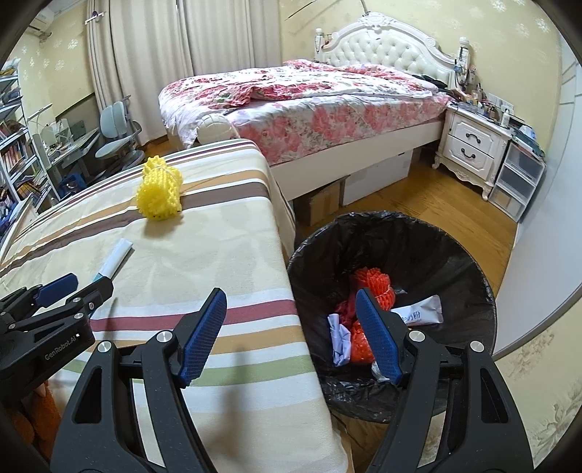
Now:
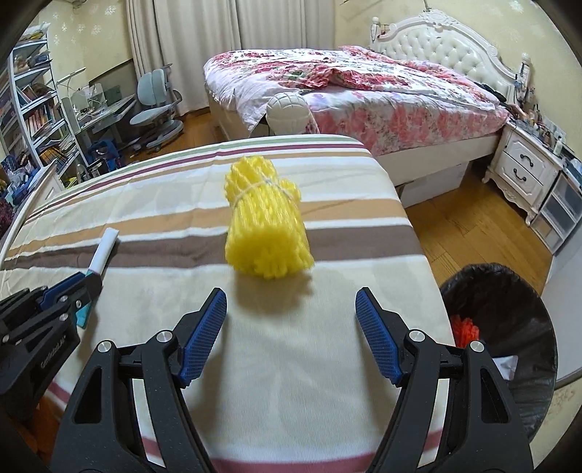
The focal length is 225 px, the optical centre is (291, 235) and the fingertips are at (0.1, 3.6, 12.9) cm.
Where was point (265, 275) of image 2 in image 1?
[154, 214]
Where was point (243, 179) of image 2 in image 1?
[148, 168]
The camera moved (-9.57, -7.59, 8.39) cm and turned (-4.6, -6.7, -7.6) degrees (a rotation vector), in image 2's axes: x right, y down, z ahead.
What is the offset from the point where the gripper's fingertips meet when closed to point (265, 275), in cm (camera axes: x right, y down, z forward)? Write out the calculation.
In image 1: (154, 214)
Lens distortion: too large to triangulate
Estimated depth ≈ 12.3 cm
Right of the camera = (x − centre x) × depth / focal length = (265 − 291) × 12.3 / 225 = -1.4 cm
Down from the camera = (y − centre y) × depth / focal length = (275 − 235) × 12.3 / 225 = 2.2 cm
Offset = (right, down, depth) − fingertips = (-1.4, 2.2, 12.3) − (0.1, 3.6, 12.9) = (-1.5, -1.4, -0.6) cm
If I closed now, would that point be between the fingertips? maybe
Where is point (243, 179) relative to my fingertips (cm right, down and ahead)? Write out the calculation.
In image 1: (148, 168)
Lens distortion: too large to triangulate
Estimated depth ≈ 13.0 cm
Right of the camera = (x − centre x) × depth / focal length = (243 − 291) × 13.0 / 225 = -2.8 cm
Down from the camera = (y − centre y) × depth / focal length = (179 − 235) × 13.0 / 225 = -3.2 cm
Offset = (right, down, depth) − fingertips = (-2.8, -3.2, 13.0) − (0.1, 3.6, 12.9) = (-2.9, -6.8, 0.1) cm
If I closed now, would that point be between the fingertips? no
